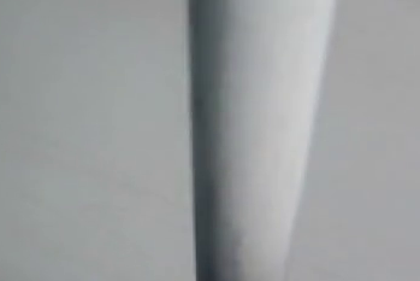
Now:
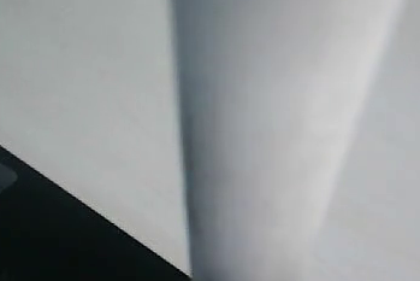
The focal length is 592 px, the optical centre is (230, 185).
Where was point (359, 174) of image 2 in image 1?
[67, 115]
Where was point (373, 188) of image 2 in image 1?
[83, 127]
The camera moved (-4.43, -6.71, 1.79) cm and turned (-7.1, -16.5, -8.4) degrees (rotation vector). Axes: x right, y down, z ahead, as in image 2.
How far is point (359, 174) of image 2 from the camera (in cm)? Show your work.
Same point in image 1: (67, 115)
Lens distortion: small
With the camera's turn undone = (67, 115) rotated by (7.1, 16.5, 8.4) degrees = (256, 32)
Shift in y = 32 - 174 = -142 px
Pixels from centre = 32 - 185 = -153 px
Depth = (focal length · move down - pixels from centre · move ahead) / shift = (592 · (-6.71) - (-153) · 1.79) / (-142) = (-3972.32 - (-273.87)) / (-142) = -3698.45 / (-142) = 26.0 cm
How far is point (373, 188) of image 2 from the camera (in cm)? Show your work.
Same point in image 1: (83, 127)
Lens distortion: small
With the camera's turn undone = (83, 127) rotated by (7.1, 16.5, 8.4) degrees = (270, 46)
Shift in y = 46 - 188 = -142 px
Pixels from centre = 46 - 185 = -139 px
Depth = (focal length · move down - pixels from centre · move ahead) / shift = (592 · (-6.71) - (-139) · 1.79) / (-142) = (-3972.32 - (-248.81)) / (-142) = -3723.51 / (-142) = 26.2 cm
